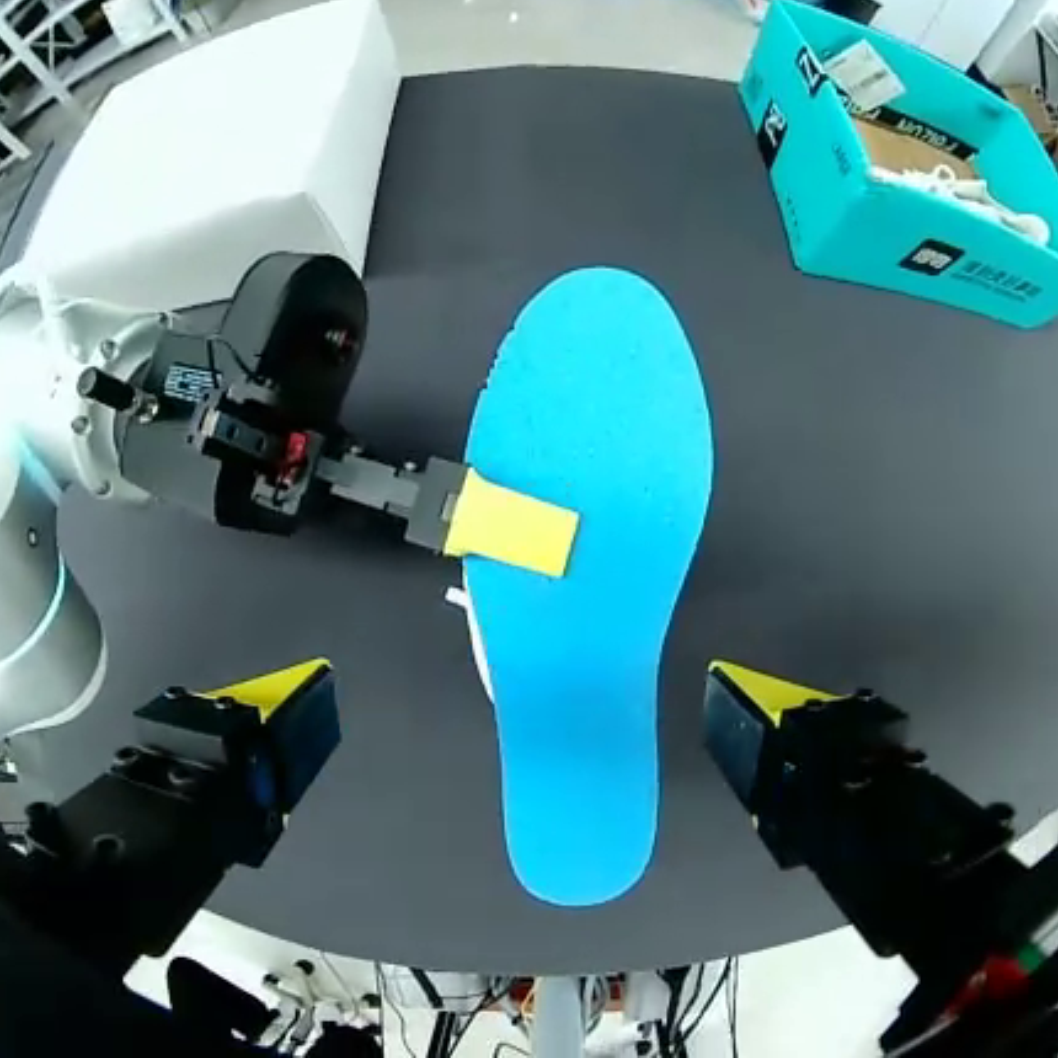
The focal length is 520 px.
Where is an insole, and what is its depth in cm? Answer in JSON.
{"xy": [608, 517], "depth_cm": 15.8}
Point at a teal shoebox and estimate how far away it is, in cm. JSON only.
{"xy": [906, 151], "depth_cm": 43.4}
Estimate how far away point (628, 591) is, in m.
0.157
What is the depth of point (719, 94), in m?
0.453
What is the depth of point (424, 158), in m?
0.448
